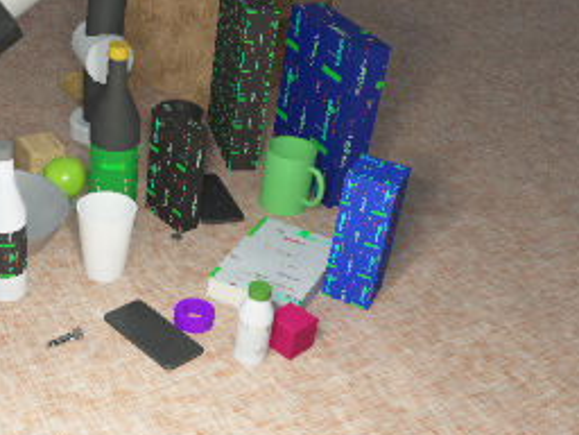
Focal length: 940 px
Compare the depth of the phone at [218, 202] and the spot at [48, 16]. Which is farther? spot at [48, 16]
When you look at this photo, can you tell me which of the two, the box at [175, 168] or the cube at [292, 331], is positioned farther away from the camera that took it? box
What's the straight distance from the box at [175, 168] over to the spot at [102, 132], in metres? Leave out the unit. 0.14
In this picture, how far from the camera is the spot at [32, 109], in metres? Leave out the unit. 1.80
